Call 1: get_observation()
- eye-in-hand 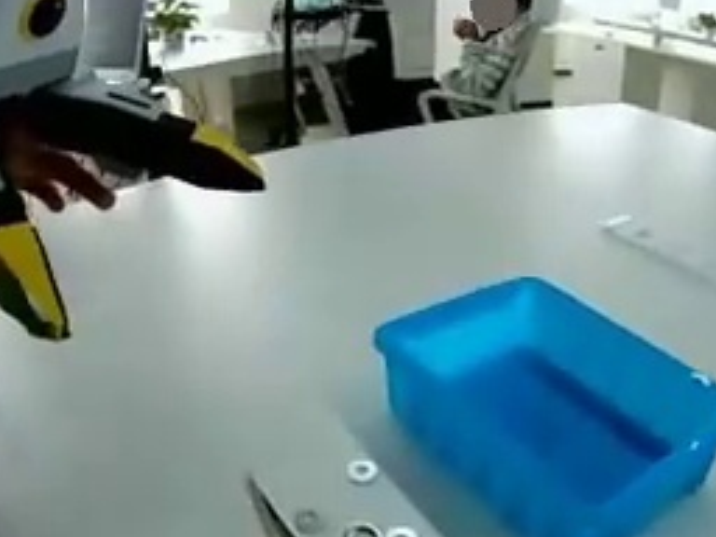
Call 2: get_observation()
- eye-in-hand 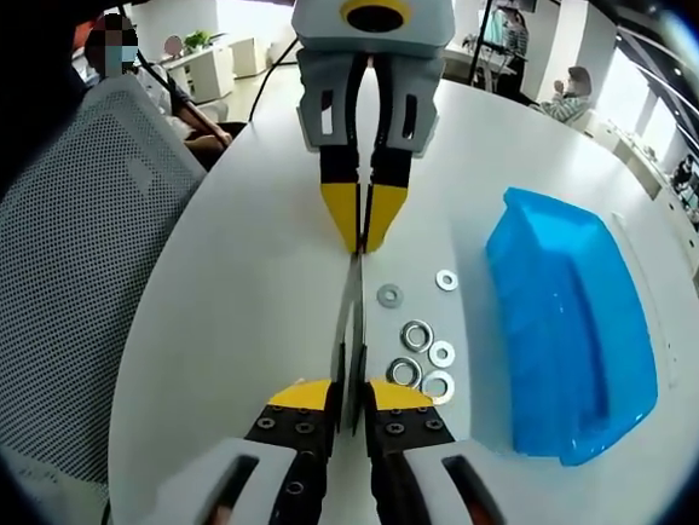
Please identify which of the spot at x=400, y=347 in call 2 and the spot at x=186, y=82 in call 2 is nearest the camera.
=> the spot at x=400, y=347 in call 2
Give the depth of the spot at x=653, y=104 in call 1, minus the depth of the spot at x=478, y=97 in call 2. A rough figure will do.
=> 2.53 meters
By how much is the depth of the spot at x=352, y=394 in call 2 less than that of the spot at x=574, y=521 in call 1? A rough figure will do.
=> 0.08 meters
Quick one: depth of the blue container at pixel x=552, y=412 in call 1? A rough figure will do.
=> 0.32 meters
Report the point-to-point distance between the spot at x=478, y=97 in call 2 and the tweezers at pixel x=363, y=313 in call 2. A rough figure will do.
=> 0.58 meters
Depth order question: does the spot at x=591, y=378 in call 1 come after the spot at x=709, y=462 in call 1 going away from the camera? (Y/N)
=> Y
